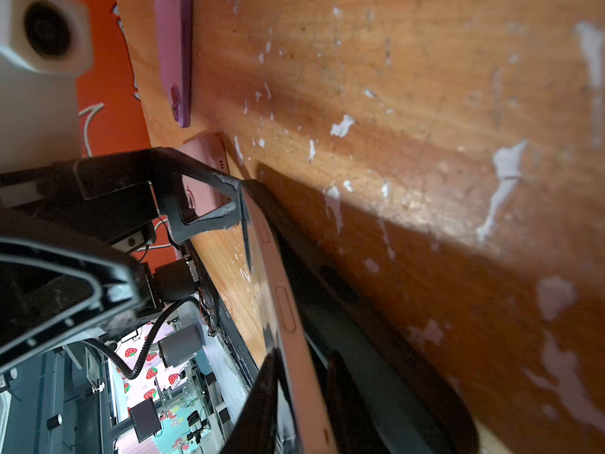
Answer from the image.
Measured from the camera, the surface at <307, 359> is 7 centimetres away.
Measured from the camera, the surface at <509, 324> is 6 centimetres away.
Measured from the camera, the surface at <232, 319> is 33 centimetres away.
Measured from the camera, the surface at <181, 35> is 19 centimetres away.
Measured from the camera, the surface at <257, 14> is 11 centimetres away.
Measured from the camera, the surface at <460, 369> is 8 centimetres away.
